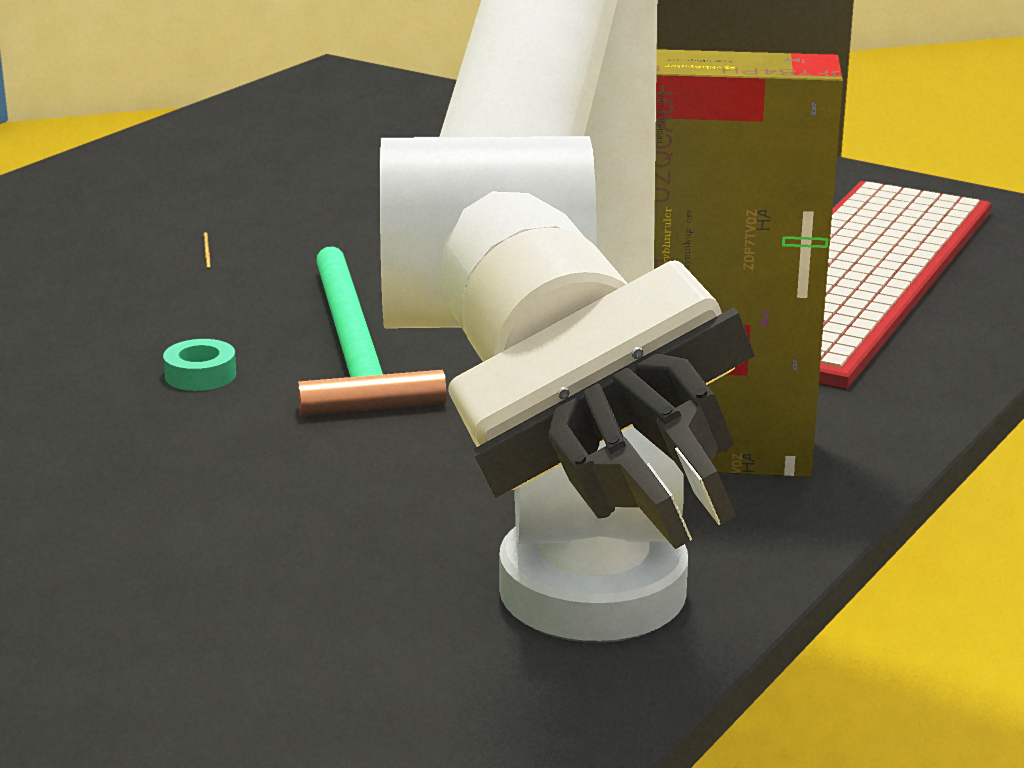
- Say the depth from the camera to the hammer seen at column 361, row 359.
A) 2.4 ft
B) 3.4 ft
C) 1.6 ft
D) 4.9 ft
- D
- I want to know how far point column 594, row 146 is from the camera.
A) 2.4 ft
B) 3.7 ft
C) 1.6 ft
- B
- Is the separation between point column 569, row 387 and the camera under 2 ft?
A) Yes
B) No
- B
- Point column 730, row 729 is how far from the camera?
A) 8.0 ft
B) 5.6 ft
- A
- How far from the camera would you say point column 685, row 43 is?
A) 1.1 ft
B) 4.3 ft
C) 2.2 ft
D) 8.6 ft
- D
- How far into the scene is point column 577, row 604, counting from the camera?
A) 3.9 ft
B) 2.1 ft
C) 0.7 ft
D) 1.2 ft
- A
